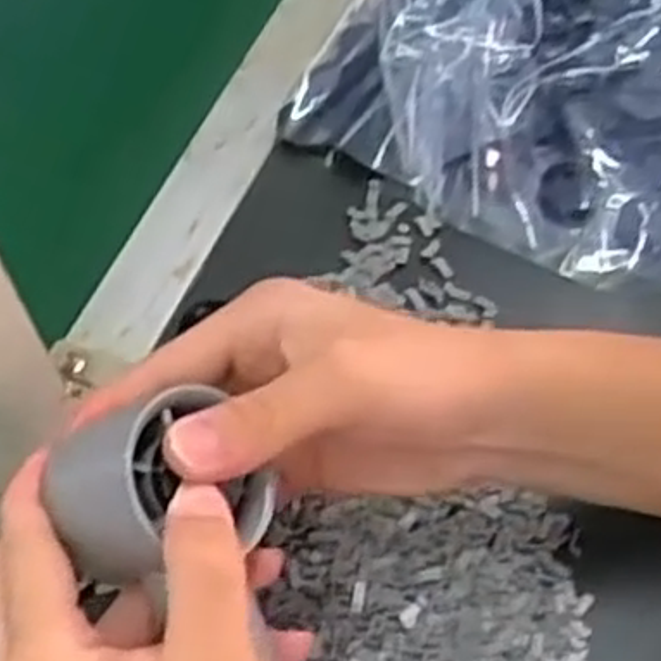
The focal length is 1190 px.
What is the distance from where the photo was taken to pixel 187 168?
0.572 meters

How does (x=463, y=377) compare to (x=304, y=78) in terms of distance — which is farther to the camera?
(x=304, y=78)

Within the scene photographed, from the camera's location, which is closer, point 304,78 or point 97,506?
point 97,506

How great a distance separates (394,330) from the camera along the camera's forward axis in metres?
0.405

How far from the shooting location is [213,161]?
1.916ft

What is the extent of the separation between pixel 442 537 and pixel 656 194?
0.205 meters

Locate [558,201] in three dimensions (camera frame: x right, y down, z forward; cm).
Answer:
(10.9, -6.2, 57.2)

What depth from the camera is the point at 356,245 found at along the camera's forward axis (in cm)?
55.9

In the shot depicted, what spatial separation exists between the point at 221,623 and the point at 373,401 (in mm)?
87

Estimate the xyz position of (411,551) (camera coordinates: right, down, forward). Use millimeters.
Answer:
(33, 89, 475)

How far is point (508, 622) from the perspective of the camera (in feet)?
1.509

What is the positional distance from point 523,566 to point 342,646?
8.0 centimetres

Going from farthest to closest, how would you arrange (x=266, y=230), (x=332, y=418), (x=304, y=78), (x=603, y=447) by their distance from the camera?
(x=304, y=78) → (x=266, y=230) → (x=603, y=447) → (x=332, y=418)

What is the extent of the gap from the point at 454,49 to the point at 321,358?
27.6 centimetres

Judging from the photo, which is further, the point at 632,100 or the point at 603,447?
the point at 632,100

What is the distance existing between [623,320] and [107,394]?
244mm

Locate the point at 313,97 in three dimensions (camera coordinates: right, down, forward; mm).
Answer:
(-9, -117, 601)

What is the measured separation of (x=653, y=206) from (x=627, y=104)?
0.058 metres

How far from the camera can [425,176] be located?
0.572 meters

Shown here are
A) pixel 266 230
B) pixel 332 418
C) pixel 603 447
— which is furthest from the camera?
pixel 266 230

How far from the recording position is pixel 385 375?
15.24 inches

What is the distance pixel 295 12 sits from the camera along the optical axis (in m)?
0.638

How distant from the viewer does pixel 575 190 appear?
0.573 meters
